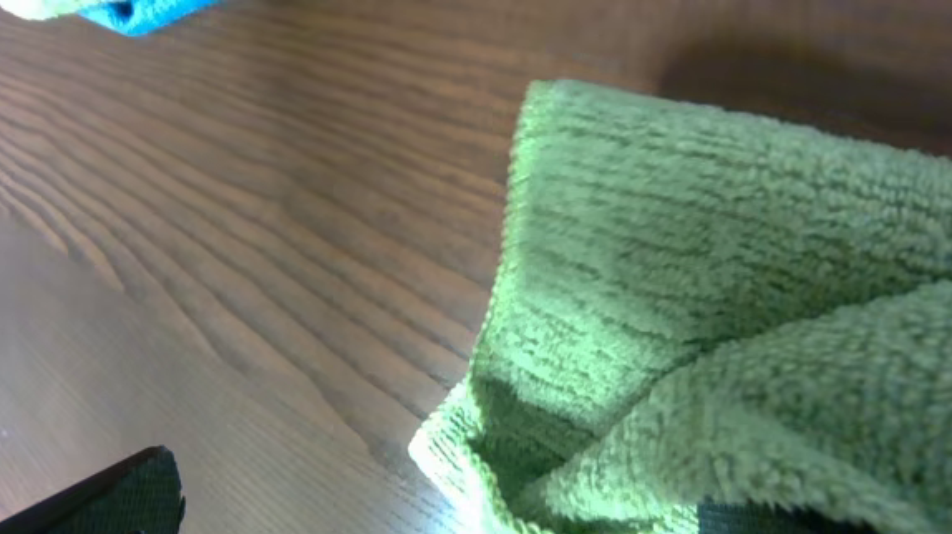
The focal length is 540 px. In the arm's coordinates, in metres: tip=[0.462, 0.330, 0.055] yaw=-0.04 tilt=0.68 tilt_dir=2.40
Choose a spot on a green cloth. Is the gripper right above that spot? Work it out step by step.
Green cloth: pixel (740, 291)
Spot straight below the gripper: (493, 457)
Offset right in the image ~ 0.046 m
Offset up in the image ~ 0.036 m
Image right, in the arm's axes = (cos(yaw), sin(yaw)) = (cos(-0.04), sin(-0.04)) = (0.999, -0.040)
Image up, in the arm's axes = (-sin(yaw), cos(yaw)) = (0.040, 0.999)
Move = offset right * image right + offset up * image up = 0.046 * (0.999, -0.040) + 0.036 * (0.040, 0.999) = (0.047, 0.034) m
New position = tip + move = (0.462, 0.330) + (0.047, 0.034) = (0.509, 0.364) m
Distance to move = sqrt(0.047**2 + 0.034**2) = 0.058 m
Lined up (within 0.02 m)? 0.058 >= 0.02, so no
